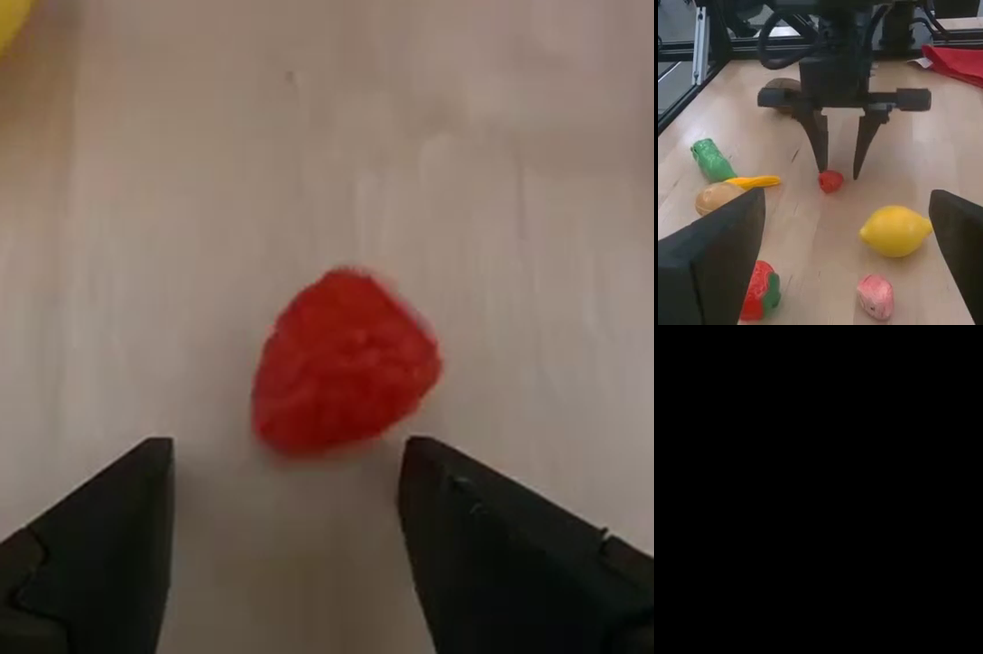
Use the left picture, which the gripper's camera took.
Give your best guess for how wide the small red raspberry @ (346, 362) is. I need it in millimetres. about 28 millimeters
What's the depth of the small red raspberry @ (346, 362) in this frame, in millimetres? about 98 millimeters
